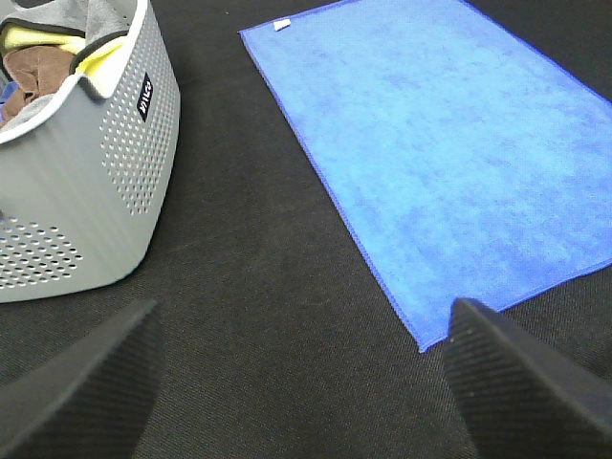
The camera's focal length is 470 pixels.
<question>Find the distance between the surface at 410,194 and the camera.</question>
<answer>~483 mm.</answer>
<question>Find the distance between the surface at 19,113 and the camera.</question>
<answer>~510 mm.</answer>
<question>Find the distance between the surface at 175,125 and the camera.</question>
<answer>~568 mm.</answer>
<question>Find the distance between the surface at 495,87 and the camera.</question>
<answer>~580 mm.</answer>
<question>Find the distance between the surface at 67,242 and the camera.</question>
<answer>~385 mm.</answer>
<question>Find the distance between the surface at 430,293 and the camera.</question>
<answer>~408 mm.</answer>
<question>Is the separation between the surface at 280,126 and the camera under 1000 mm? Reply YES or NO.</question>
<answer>YES.</answer>
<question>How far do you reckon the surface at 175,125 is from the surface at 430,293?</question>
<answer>~353 mm.</answer>
